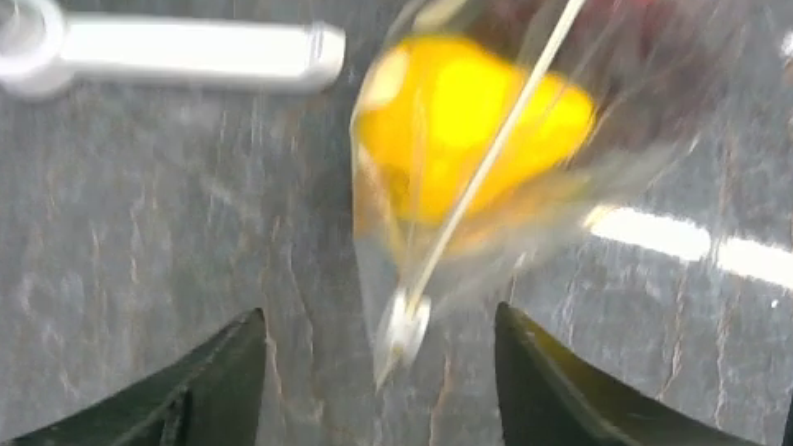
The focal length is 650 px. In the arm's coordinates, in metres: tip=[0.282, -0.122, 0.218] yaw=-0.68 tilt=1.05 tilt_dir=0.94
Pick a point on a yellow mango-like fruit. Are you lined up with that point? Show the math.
Yellow mango-like fruit: at (436, 97)
Where the gripper would land if lowered straight down: (416, 341)
Error right in the picture ≈ 0.015 m
Error up in the picture ≈ 0.085 m
Picture right, in the arm's axes = (cos(yaw), sin(yaw)) = (cos(-0.68), sin(-0.68)) = (0.778, -0.629)
Picture up, in the arm's axes = (-sin(yaw), cos(yaw)) = (0.629, 0.778)
Move = error right × picture right + error up × picture up = 0.015 × (0.778, -0.629) + 0.085 × (0.629, 0.778) = (0.065, 0.057) m
New position = tip + move = (0.282, -0.122) + (0.065, 0.057) = (0.347, -0.065) m
Length of the move = √(0.065² + 0.057²) = 0.086 m
Lined up (within 0.02 m)? 0.086 ≥ 0.02, so no
